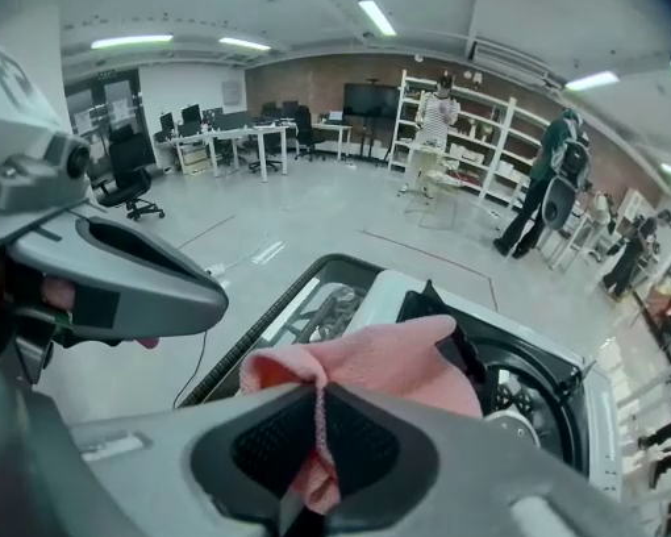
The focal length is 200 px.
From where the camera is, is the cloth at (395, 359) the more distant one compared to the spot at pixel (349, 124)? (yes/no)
No
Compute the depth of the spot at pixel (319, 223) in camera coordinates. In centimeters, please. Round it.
About 183 centimeters from the camera.
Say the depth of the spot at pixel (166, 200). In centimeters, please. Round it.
I'd say 225 centimeters.
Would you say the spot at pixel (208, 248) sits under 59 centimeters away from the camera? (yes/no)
No
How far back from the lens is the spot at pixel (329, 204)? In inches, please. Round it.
86 inches from the camera.
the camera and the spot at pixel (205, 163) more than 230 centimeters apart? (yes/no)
Yes
